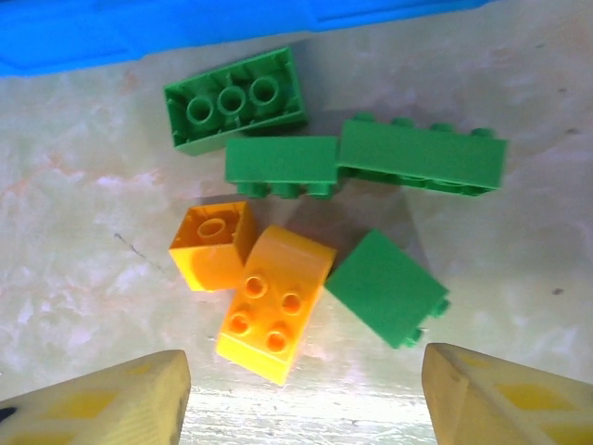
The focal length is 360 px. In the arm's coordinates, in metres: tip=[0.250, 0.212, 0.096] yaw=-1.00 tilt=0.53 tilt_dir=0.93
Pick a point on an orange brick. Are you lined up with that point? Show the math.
Orange brick: pixel (287, 268)
Going straight down, the gripper lands at: (340, 306)
Gap right in the picture: about -0.016 m
Gap up in the picture: about 0.021 m
Picture right, in the arm's axes = (cos(yaw), sin(yaw)) = (cos(-1.00), sin(-1.00)) = (0.540, -0.841)
Picture up, in the arm's axes = (-sin(yaw), cos(yaw)) = (0.841, 0.540)
Move = gap right * picture right + gap up * picture up = -0.016 * (0.540, -0.841) + 0.021 * (0.841, 0.540) = (0.009, 0.025) m
Goal = tip + move = (0.250, 0.212) + (0.009, 0.025) = (0.259, 0.237) m
Length of the move = sqrt(0.009^2 + 0.025^2) = 0.027 m
Lined up (within 0.02 m)? 0.027 >= 0.02, so no
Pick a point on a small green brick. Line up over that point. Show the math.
Small green brick: pixel (287, 167)
Going straight down, the gripper lands at: (340, 306)
Gap right in the picture: about -0.017 m
Gap up in the picture: about 0.063 m
Picture right, in the arm's axes = (cos(yaw), sin(yaw)) = (cos(-1.00), sin(-1.00)) = (0.540, -0.841)
Picture up, in the arm's axes = (-sin(yaw), cos(yaw)) = (0.841, 0.540)
Move = gap right * picture right + gap up * picture up = -0.017 * (0.540, -0.841) + 0.063 * (0.841, 0.540) = (0.044, 0.048) m
Goal = tip + move = (0.250, 0.212) + (0.044, 0.048) = (0.294, 0.260) m
Length of the move = sqrt(0.044^2 + 0.048^2) = 0.065 m
Lined up before the move (within 0.02 m)? 0.065 >= 0.02, so no
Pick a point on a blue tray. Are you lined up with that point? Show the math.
Blue tray: pixel (48, 36)
Going straight down, the gripper lands at: (340, 306)
Gap right in the picture: about -0.119 m
Gap up in the picture: about 0.125 m
Picture right, in the arm's axes = (cos(yaw), sin(yaw)) = (cos(-1.00), sin(-1.00)) = (0.540, -0.841)
Picture up, in the arm's axes = (-sin(yaw), cos(yaw)) = (0.841, 0.540)
Move = gap right * picture right + gap up * picture up = -0.119 * (0.540, -0.841) + 0.125 * (0.841, 0.540) = (0.041, 0.168) m
Goal = tip + move = (0.250, 0.212) + (0.041, 0.168) = (0.291, 0.380) m
Length of the move = sqrt(0.041^2 + 0.168^2) = 0.173 m
Lined up (within 0.02 m)? 0.173 >= 0.02, so no
